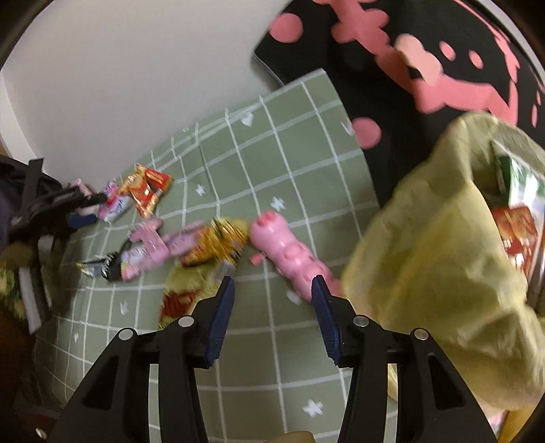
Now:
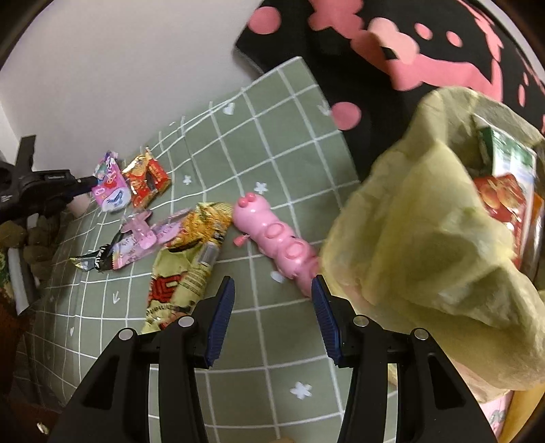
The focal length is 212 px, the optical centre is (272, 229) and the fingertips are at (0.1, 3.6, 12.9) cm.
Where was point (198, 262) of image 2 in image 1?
[213, 280]
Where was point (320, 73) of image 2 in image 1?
[341, 86]
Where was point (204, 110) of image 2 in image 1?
[220, 117]
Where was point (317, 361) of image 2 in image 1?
[331, 380]
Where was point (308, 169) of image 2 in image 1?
[327, 187]
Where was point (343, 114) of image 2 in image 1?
[363, 131]
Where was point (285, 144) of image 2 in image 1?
[305, 160]
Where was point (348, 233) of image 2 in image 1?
[369, 262]
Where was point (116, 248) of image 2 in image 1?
[125, 257]
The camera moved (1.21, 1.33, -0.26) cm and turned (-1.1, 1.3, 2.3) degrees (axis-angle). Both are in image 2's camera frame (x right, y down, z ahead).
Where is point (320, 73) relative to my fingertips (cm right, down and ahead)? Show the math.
Same point in image 1: (341, 86)
Lens distortion: too large to triangulate
Estimated depth ~ 20.1 cm
Right of the camera ~ 5.9 cm
Down from the camera ~ -19.1 cm
Offset = (right, down, depth) - fingertips = (5.9, -19.1, 20.1) - (0.1, 3.6, 12.9) = (5.8, -22.7, 7.2) cm
Would the fingertips close on that exact spot? no
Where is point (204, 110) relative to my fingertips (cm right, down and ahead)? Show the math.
Same point in image 1: (220, 117)
Lens distortion: too large to triangulate
Estimated depth ~ 24.3 cm
Right of the camera ~ -9.2 cm
Down from the camera ~ -16.2 cm
Offset = (right, down, depth) - fingertips = (-9.2, -16.2, 24.3) - (0.1, 3.6, 12.9) = (-9.3, -19.8, 11.4) cm
Would the fingertips close on that exact spot? no
